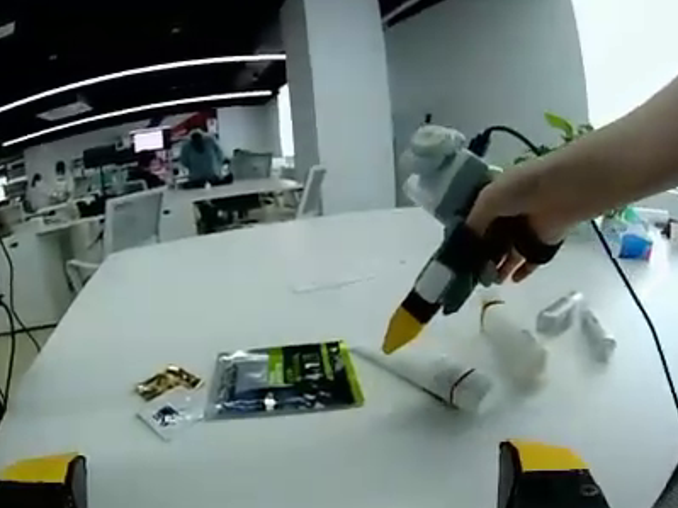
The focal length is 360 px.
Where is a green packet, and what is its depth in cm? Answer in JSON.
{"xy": [282, 379], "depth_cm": 38.4}
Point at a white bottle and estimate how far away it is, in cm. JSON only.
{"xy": [520, 357], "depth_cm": 32.2}
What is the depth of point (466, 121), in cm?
288.5
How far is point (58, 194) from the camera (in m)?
4.574
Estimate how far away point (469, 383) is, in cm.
29.6
